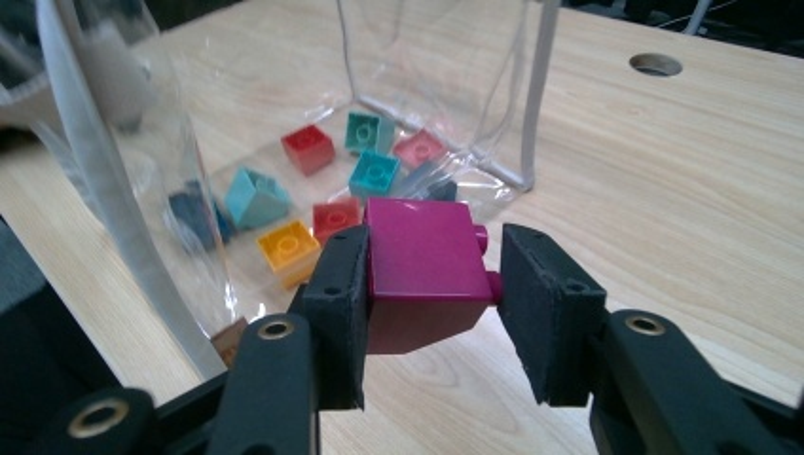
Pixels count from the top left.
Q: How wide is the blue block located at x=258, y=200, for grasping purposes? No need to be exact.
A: 42 millimetres
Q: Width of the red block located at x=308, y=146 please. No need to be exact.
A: 35 millimetres
